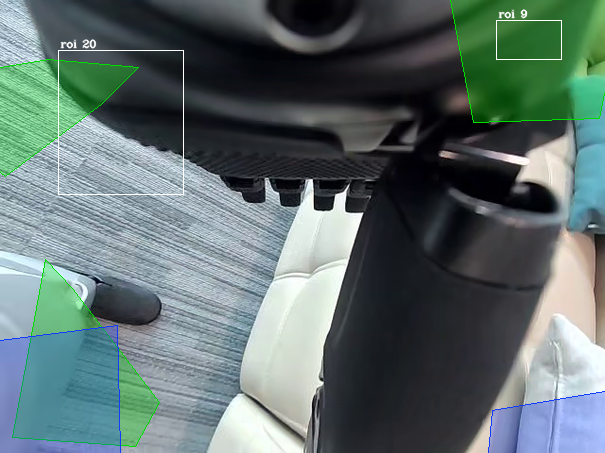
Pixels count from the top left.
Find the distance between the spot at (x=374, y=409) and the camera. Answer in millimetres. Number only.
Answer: 63
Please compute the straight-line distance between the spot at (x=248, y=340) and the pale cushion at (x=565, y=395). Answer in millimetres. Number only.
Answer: 487
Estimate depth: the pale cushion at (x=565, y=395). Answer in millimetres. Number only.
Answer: 317
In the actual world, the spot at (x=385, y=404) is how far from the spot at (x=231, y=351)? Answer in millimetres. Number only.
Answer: 572
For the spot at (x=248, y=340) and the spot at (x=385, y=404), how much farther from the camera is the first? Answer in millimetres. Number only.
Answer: 503
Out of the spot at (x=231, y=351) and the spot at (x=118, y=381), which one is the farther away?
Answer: spot at (x=231, y=351)
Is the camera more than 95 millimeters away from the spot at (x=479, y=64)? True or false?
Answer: false
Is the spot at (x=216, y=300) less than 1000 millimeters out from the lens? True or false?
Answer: true
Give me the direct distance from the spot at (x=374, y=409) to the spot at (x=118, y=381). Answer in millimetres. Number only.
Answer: 573
